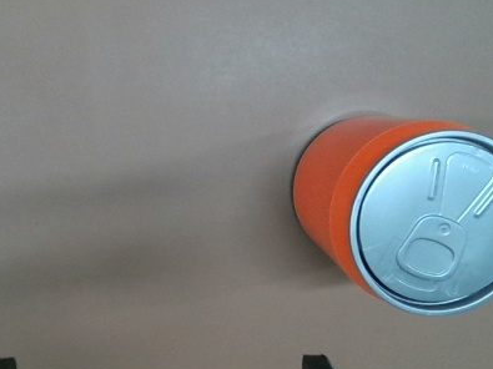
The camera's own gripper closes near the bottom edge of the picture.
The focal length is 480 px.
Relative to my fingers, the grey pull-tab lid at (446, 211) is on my right.
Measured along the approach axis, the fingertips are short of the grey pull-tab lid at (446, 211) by 25 cm.
